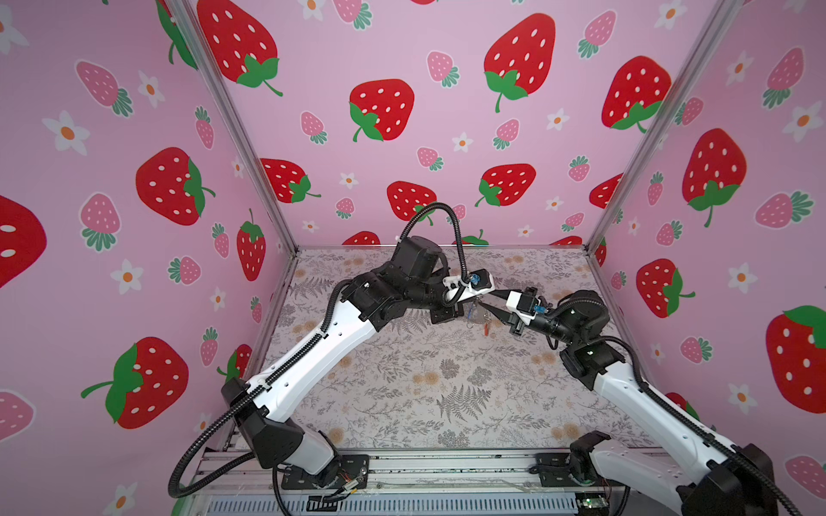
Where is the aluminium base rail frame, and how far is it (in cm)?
(462, 482), 74.4 cm
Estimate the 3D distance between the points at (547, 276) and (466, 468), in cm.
70.2
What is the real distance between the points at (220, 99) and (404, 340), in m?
0.827
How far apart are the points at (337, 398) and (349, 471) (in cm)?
19.0
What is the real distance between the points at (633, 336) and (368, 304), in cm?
97.9
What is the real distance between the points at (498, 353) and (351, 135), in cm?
79.1
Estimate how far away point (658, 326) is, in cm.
91.8
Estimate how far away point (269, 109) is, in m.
0.877
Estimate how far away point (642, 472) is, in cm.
53.5
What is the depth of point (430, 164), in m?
1.015
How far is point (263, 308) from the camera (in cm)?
106.9
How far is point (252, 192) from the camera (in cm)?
102.4
